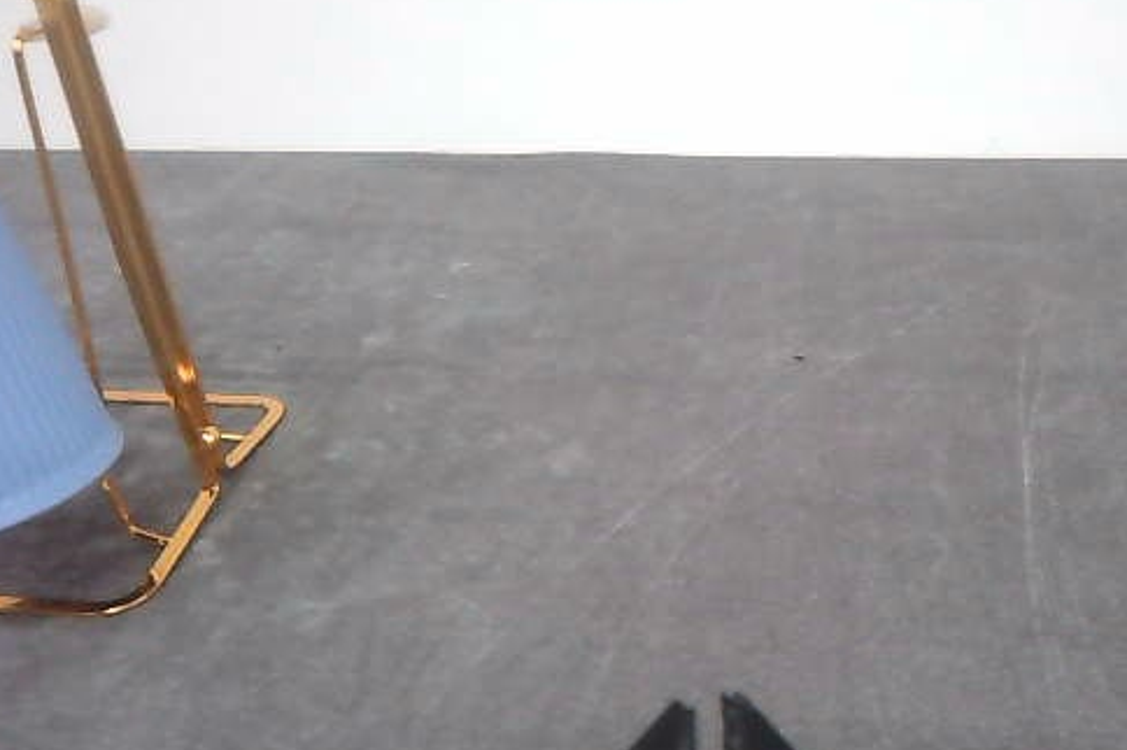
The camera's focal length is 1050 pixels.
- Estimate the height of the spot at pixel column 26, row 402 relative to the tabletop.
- roughly 7.1 cm
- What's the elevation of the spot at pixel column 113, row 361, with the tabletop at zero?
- roughly 0.0 cm
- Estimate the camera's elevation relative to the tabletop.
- roughly 20.7 cm
